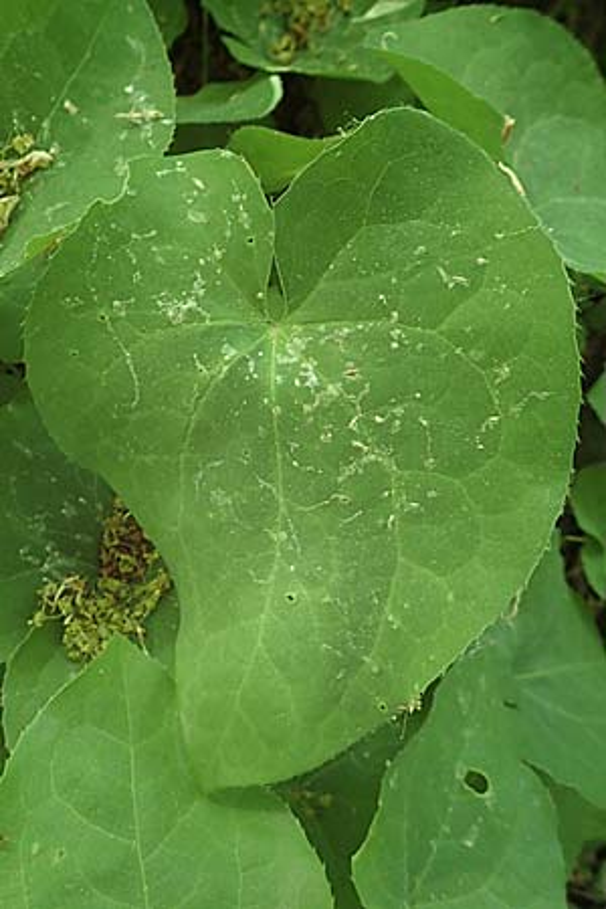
(1) Give me the depth of the green leaf @ (318, 421).
a) 45.9 centimetres b) 29.3 centimetres c) 12.0 centimetres d) 18.7 centimetres
Solution: a) 45.9 centimetres
(2) distance from camera to the surface at (392, 388)?
a) 46.1 centimetres b) 22.9 centimetres c) 185.9 centimetres d) 92.6 centimetres
Solution: a) 46.1 centimetres
(3) Tell me the distance from the viewpoint to the surface at (211, 552).
a) 100.2 centimetres b) 481.4 centimetres c) 45.7 centimetres d) 219.6 centimetres
Solution: c) 45.7 centimetres
(4) Need depth of the surface at (413, 364) from the camera.
a) 46.1 centimetres b) 183.9 centimetres c) 92.0 centimetres d) 23.0 centimetres
Solution: a) 46.1 centimetres
(5) Find the depth of the surface at (443, 273).
a) 85.5 centimetres b) 25.0 centimetres c) 13.5 centimetres d) 46.3 centimetres
Solution: d) 46.3 centimetres
